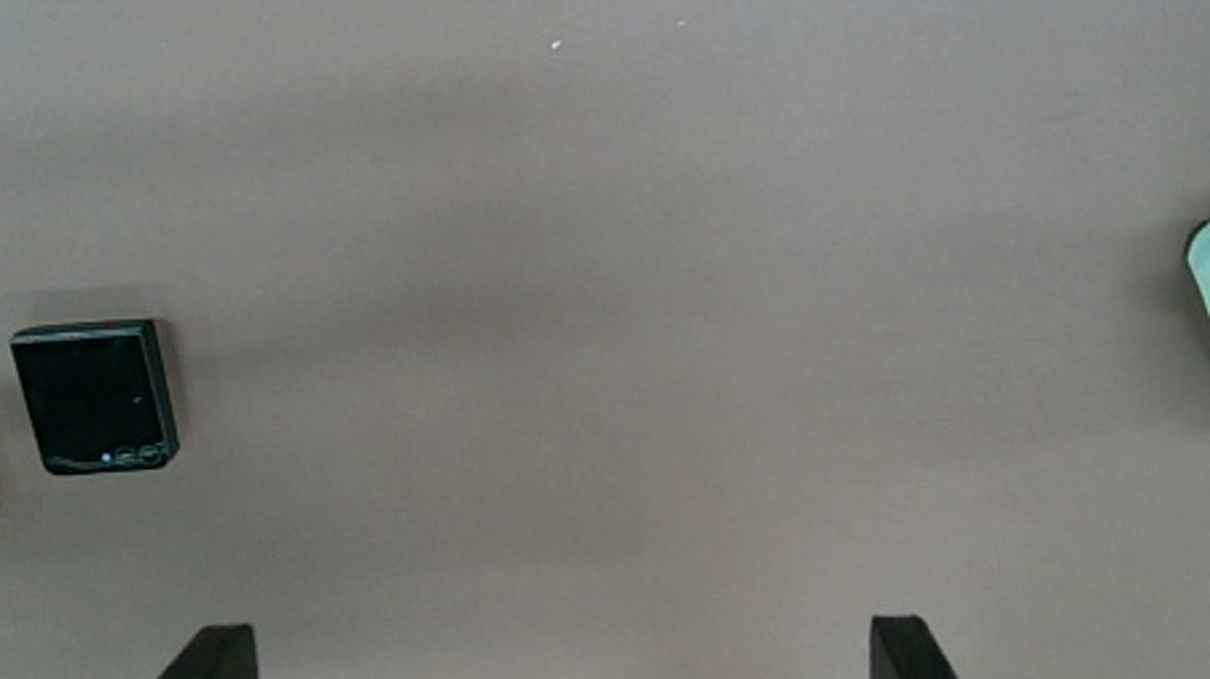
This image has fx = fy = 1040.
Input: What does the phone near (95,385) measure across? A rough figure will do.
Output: 0.07 meters.
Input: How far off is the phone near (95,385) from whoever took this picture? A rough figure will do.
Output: 0.55 meters.
